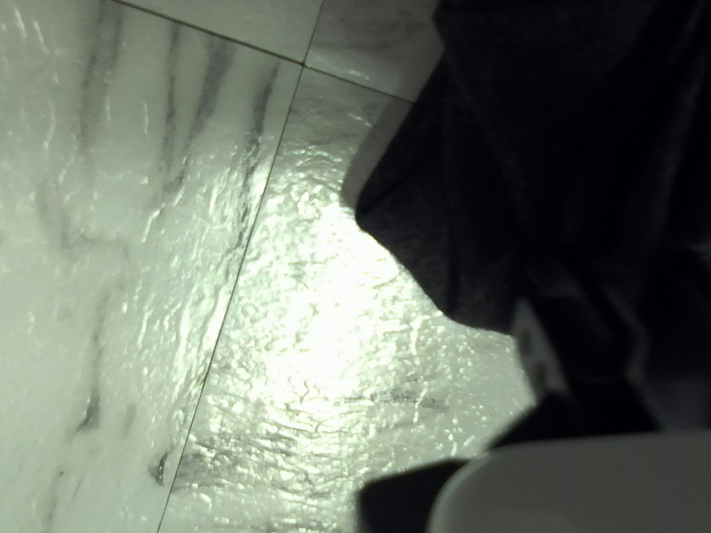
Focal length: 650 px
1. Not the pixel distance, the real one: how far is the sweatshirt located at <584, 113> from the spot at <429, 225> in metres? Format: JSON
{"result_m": 0.047}
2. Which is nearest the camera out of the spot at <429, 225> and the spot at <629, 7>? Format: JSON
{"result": "spot at <629, 7>"}
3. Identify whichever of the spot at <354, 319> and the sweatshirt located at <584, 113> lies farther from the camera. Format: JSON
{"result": "spot at <354, 319>"}
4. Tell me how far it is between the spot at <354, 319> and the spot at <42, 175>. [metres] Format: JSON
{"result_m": 0.093}
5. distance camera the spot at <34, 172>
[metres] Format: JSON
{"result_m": 0.153}
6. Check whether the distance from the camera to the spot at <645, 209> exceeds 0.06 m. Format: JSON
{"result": true}
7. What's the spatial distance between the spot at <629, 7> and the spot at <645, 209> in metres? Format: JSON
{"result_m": 0.040}
